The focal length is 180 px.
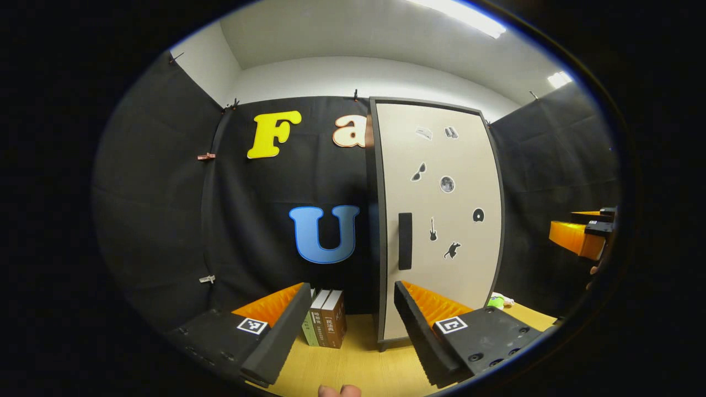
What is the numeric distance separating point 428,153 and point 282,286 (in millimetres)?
900

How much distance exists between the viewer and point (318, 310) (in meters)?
0.467

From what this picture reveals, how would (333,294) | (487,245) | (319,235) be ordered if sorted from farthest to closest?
(319,235) > (333,294) > (487,245)

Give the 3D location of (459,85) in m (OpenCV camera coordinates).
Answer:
(0.871, -1.059, 0.916)

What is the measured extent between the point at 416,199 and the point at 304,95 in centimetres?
99.9

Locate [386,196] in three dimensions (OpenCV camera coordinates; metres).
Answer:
(0.084, -0.014, 0.416)

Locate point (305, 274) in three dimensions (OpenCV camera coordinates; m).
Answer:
(-0.225, 0.411, 0.787)

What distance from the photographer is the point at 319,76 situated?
0.919 m

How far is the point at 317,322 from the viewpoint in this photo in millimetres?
461

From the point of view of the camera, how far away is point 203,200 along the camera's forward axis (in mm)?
665

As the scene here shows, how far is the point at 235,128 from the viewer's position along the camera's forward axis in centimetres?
78.3

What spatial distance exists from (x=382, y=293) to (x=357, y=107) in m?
1.061

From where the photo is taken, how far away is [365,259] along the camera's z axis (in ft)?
2.726

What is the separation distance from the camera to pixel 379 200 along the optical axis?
0.421 m

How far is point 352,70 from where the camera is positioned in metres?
0.941

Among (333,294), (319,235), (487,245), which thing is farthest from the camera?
(319,235)

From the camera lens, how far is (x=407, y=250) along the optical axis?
1.225 ft

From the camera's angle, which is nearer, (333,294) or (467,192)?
(467,192)

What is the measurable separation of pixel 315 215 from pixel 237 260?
490 millimetres

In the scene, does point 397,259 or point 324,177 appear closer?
point 397,259

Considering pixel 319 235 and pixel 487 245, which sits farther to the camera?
pixel 319 235

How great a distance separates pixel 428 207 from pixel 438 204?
0.031 meters

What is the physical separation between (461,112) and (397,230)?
49.3 cm
